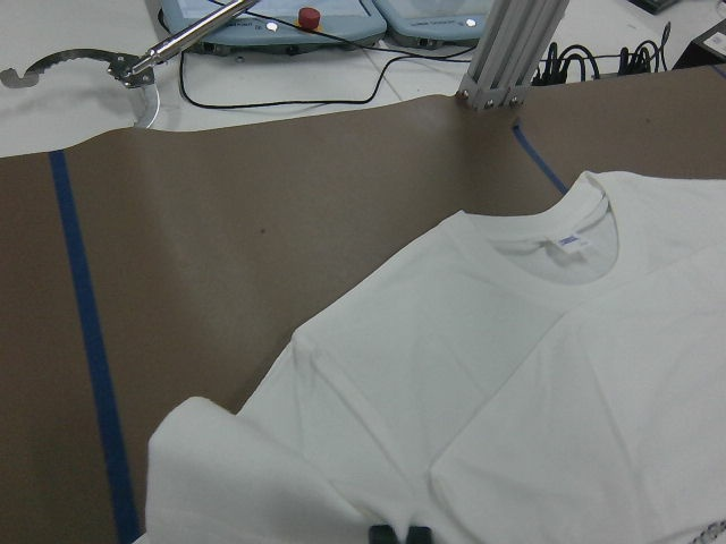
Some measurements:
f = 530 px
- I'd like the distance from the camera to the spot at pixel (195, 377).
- I'd estimate 30.7 centimeters.
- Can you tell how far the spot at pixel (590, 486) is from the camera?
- Looks like 31.2 centimeters.
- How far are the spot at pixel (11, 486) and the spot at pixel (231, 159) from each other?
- My estimate is 26.6 centimeters.
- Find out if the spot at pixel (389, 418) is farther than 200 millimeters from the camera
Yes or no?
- Yes
